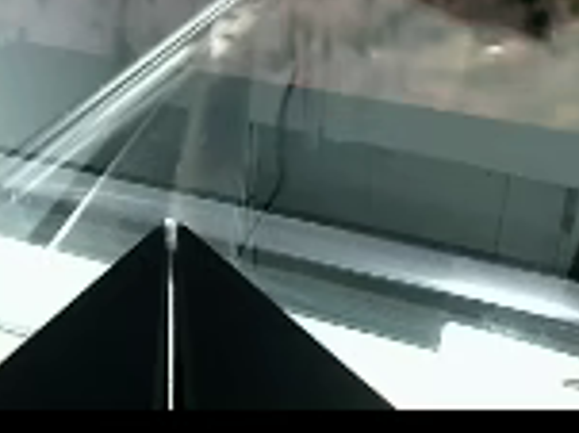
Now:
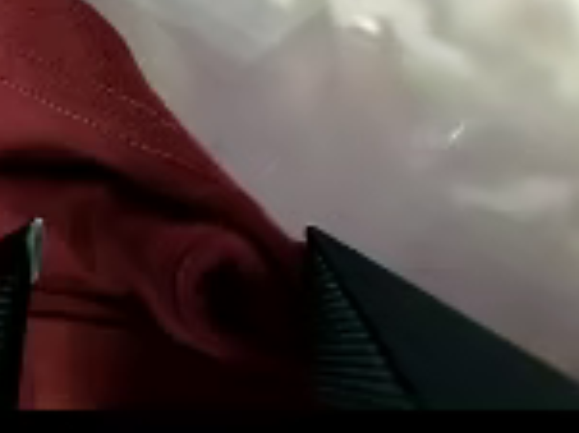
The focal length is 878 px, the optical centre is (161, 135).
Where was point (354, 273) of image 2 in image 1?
on the gripper
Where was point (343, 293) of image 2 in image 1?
on the gripper
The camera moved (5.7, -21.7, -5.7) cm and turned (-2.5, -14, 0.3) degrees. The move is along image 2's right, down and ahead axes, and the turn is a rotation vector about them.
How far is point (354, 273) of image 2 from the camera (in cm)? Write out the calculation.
Match in image 1: it moves with the camera, so can't triangulate
Depth ~ 16.9 cm
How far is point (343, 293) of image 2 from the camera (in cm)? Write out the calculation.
Match in image 1: it moves with the camera, so can't triangulate
Depth ~ 16.6 cm
